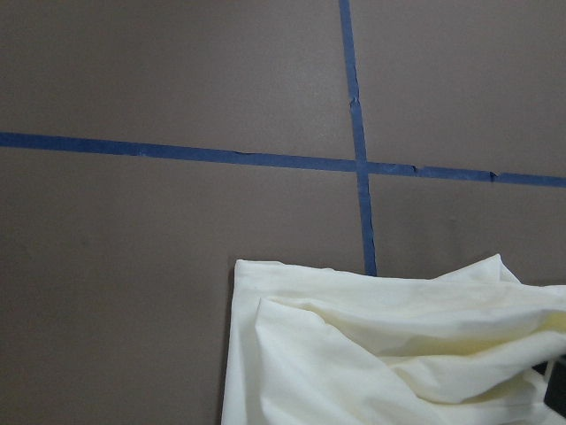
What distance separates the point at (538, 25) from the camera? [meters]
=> 0.437
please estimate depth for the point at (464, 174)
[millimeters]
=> 354
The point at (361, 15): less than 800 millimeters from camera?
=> yep
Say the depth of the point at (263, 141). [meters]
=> 0.309
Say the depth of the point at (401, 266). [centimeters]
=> 31.3
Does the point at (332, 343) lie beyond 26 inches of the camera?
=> nope
